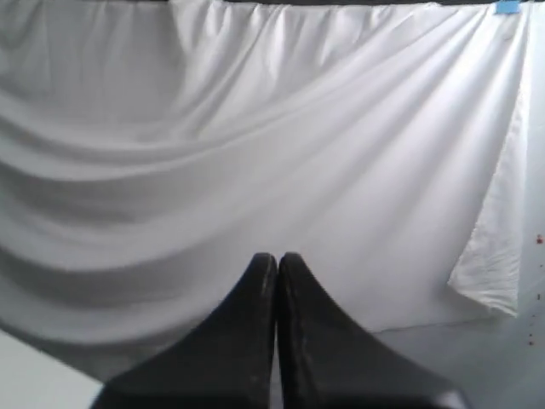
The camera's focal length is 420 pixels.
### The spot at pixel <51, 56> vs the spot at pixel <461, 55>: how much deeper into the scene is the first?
Roughly 0.23 metres

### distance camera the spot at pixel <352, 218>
Roughly 1.22 metres

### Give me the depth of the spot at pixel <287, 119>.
Roughly 1.26 metres

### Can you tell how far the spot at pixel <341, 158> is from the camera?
Roughly 1.23 metres

